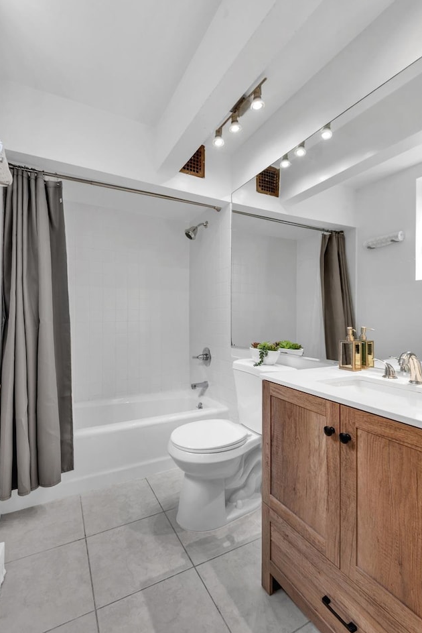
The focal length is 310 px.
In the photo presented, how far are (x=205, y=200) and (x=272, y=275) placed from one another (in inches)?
32.8

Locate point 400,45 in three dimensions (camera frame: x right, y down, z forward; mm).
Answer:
(769, -1093, 1242)

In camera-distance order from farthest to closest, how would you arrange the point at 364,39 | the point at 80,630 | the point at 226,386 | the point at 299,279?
1. the point at 226,386
2. the point at 299,279
3. the point at 364,39
4. the point at 80,630

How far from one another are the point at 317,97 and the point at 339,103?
18 cm

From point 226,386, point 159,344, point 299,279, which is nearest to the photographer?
point 299,279

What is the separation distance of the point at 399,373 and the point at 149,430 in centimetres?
170

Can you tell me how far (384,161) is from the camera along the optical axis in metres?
1.36

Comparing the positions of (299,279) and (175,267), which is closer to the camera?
(299,279)

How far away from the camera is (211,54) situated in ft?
4.62

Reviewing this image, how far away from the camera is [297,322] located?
1922 mm

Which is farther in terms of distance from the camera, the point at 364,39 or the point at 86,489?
the point at 86,489

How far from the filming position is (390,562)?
84 centimetres

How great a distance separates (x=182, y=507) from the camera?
5.74 feet

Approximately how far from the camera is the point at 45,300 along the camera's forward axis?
6.30ft

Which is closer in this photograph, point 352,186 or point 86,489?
point 352,186

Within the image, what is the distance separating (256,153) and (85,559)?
2.59 m

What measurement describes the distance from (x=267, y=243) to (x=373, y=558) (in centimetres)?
180

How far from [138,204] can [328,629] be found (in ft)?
9.42

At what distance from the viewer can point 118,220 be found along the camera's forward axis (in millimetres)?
2961

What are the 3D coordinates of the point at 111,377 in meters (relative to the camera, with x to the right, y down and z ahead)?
(-0.94, 0.58, 2.91)

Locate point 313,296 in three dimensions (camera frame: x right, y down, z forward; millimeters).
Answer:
(597, -114, 1782)

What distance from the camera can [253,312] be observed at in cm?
231

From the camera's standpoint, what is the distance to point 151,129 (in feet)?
7.06
